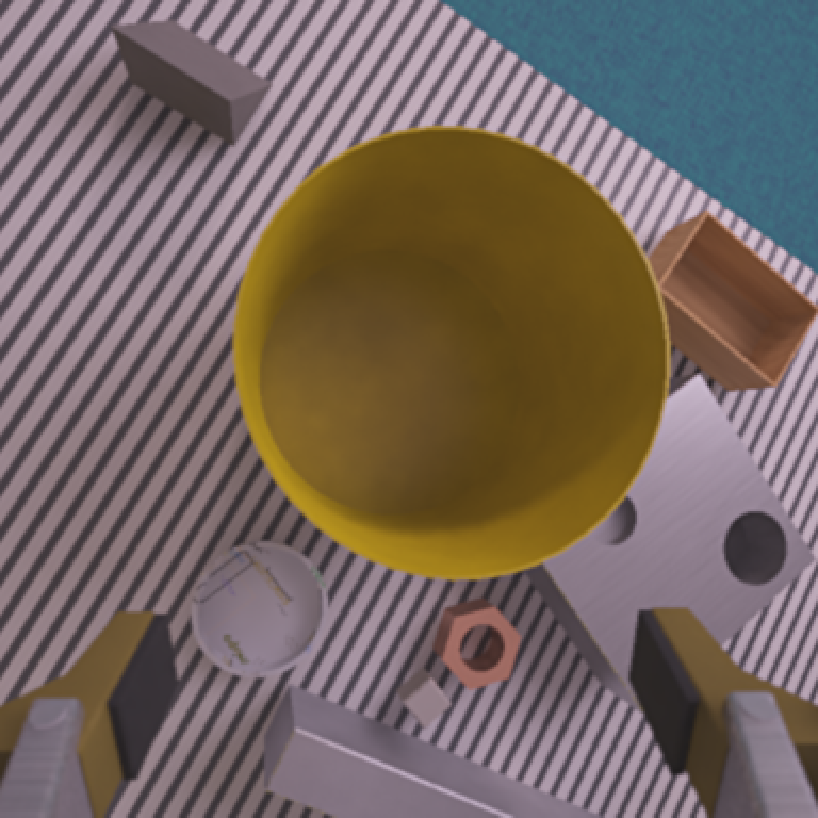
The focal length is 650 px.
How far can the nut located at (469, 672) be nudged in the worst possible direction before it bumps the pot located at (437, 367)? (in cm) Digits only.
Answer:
5.4
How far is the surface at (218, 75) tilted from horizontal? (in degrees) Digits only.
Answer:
49
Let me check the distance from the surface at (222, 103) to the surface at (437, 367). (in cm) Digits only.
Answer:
16.7
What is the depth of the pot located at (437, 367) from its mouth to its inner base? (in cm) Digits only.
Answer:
12.6
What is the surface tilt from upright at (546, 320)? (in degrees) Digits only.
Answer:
3
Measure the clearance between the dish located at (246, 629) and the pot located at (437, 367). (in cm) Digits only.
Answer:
2.9
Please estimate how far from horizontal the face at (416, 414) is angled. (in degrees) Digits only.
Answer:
0
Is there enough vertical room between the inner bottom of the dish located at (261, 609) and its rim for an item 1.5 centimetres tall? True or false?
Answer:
False.
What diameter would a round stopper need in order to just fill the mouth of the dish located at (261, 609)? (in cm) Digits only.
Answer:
6.2
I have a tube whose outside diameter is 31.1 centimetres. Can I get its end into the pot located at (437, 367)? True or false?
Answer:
False.
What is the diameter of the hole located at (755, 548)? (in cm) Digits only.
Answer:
4.0
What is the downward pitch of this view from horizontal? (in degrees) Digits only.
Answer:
77
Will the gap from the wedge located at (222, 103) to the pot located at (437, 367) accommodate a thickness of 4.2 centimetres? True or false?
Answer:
True.
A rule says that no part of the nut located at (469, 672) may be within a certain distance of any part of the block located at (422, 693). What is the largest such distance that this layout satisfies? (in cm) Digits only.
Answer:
1.0
